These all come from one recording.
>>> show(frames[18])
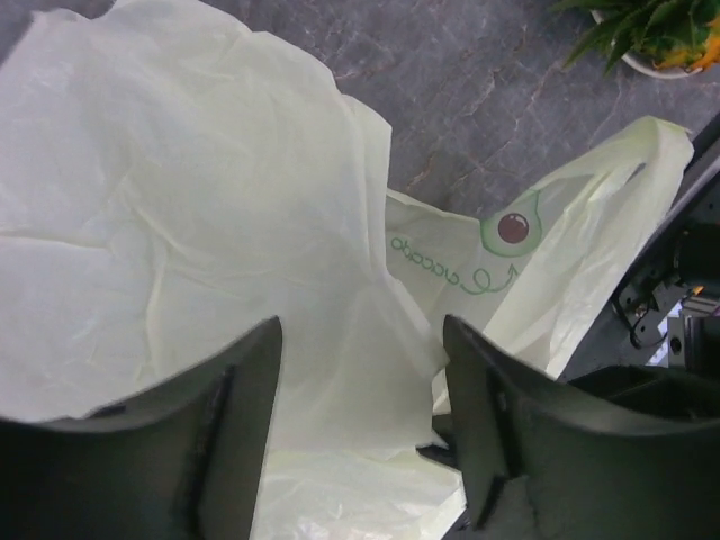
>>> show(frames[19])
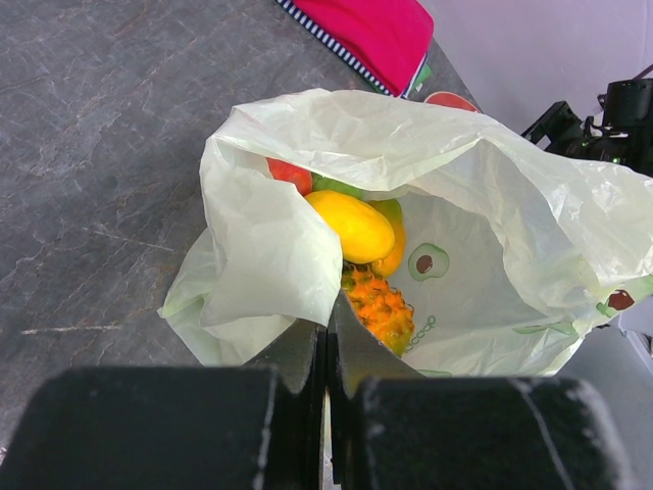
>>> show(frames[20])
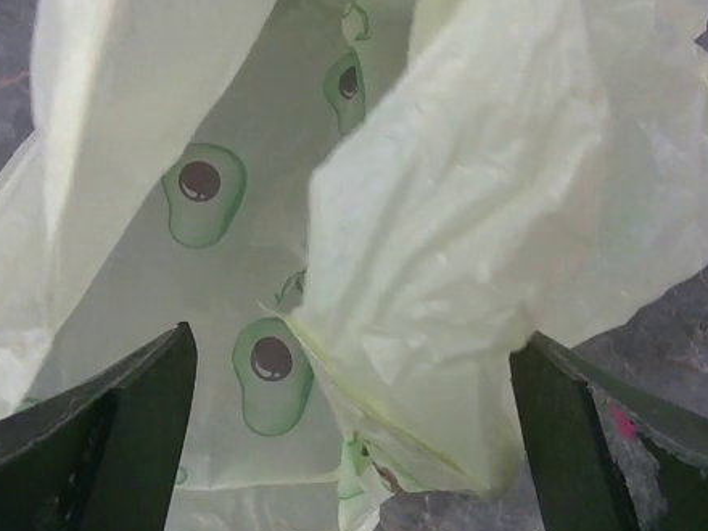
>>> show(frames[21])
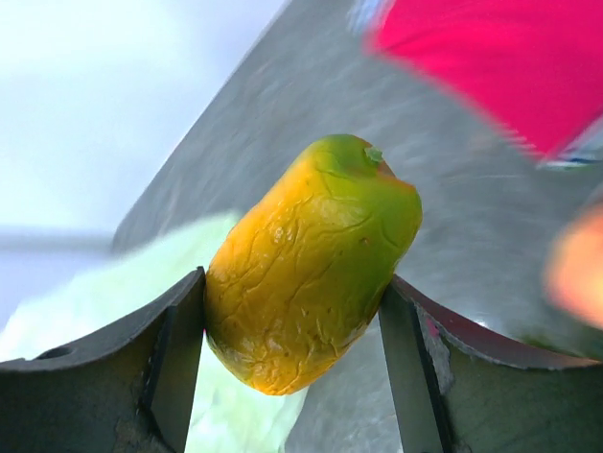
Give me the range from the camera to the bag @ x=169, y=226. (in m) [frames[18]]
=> 0.246
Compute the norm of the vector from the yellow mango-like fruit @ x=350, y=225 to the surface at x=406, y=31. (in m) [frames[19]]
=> 0.410
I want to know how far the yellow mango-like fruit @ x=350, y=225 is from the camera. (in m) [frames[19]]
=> 0.369
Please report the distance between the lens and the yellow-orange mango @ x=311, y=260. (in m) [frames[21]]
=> 0.108
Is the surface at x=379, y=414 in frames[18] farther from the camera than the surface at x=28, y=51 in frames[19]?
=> Nope
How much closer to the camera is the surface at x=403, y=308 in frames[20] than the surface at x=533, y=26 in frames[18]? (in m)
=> 0.227
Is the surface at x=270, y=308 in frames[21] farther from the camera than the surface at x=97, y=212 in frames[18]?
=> Nope
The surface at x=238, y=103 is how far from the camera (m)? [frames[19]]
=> 0.462
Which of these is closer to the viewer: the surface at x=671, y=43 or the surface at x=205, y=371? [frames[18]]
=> surface at x=205, y=371
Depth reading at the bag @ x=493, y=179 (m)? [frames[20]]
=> 0.104
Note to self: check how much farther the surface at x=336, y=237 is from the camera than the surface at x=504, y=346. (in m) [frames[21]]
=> 0.031
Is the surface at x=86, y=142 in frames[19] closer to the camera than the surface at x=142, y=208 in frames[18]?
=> Nope
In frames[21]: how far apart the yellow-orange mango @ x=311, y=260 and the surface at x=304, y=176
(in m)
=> 0.025
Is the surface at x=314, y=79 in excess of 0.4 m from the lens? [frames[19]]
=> Yep
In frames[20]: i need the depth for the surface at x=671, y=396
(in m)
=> 0.285
